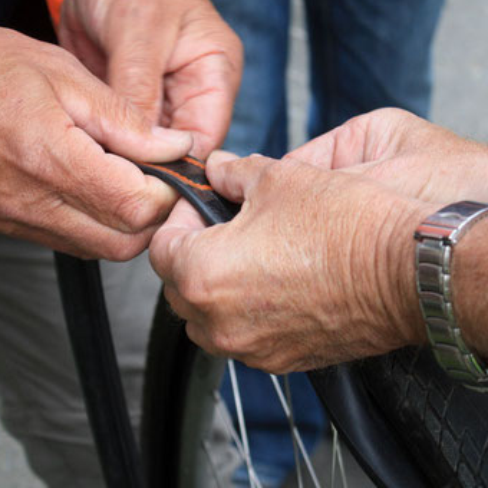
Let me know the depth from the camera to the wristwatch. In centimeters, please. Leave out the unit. 51.6
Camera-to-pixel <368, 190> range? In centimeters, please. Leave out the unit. 56.6
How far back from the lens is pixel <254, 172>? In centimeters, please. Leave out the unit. 61.2
